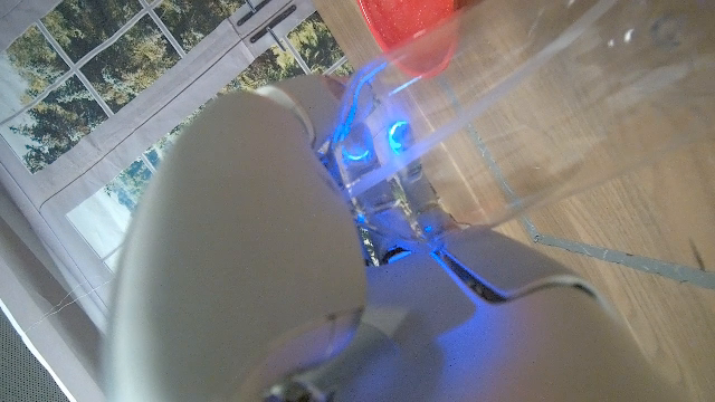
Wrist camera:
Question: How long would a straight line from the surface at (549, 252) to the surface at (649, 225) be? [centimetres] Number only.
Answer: 14.3

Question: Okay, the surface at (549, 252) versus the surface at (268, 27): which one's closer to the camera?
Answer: surface at (549, 252)

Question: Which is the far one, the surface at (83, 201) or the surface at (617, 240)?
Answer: surface at (83, 201)

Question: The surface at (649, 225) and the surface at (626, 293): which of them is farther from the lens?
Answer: surface at (626, 293)

